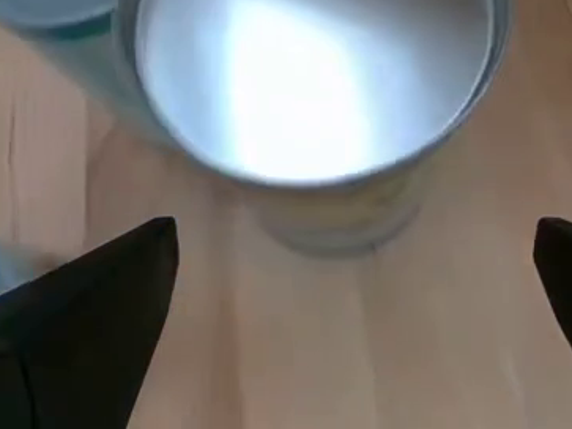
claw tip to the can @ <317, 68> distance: 4.1 centimetres
